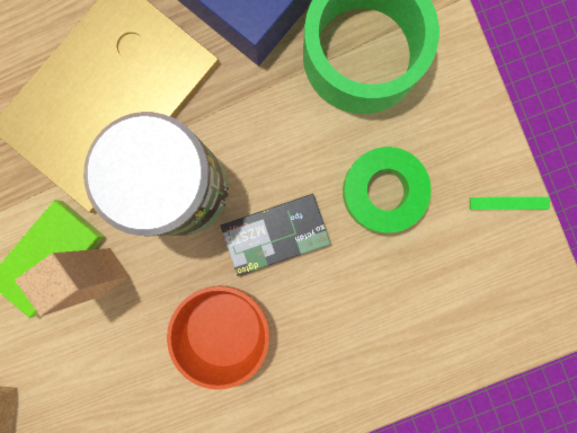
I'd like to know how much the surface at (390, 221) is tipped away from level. 0°.
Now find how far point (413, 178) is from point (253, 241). 13.2 centimeters.
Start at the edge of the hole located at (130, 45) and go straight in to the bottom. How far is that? 0.3 centimeters.
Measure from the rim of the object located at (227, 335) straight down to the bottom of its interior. 3.0 centimeters.
